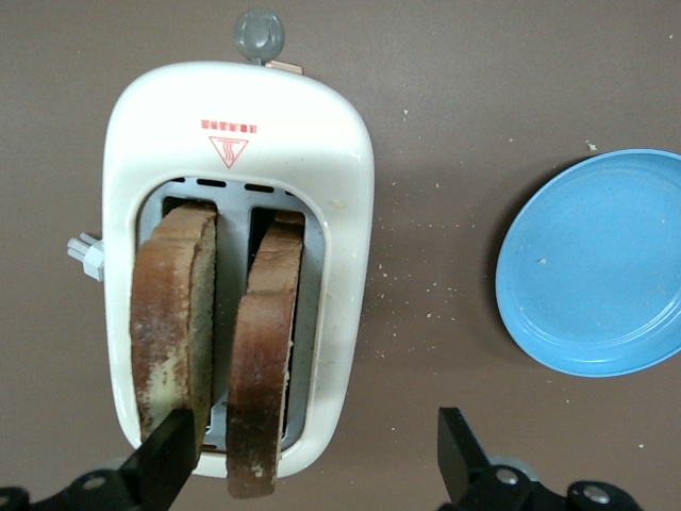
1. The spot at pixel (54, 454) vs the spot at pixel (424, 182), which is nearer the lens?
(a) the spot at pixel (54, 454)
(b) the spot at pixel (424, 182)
b
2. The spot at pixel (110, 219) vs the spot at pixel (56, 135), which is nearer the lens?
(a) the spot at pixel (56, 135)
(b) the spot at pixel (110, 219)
b
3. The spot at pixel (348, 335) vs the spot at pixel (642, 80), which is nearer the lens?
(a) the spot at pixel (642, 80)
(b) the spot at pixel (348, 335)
b
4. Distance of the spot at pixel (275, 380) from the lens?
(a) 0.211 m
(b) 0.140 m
b
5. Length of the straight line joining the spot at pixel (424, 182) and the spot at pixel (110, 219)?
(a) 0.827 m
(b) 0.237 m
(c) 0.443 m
b
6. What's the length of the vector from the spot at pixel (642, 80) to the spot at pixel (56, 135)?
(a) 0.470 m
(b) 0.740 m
a
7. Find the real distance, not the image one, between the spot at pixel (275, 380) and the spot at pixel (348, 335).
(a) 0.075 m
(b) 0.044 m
a
